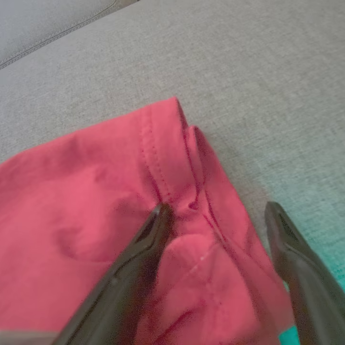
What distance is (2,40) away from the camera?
499mm

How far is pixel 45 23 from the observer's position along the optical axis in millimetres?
487

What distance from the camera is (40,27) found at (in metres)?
0.485

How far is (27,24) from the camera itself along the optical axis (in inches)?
19.51
